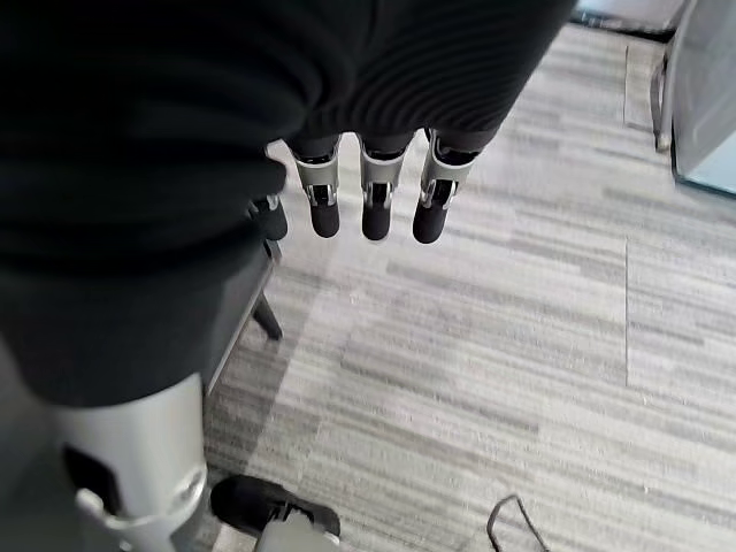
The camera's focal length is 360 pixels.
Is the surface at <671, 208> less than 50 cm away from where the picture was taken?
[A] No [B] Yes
[A]
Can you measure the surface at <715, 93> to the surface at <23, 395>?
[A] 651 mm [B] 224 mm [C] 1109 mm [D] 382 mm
[C]
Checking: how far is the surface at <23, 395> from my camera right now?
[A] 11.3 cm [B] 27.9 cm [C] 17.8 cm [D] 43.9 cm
[C]
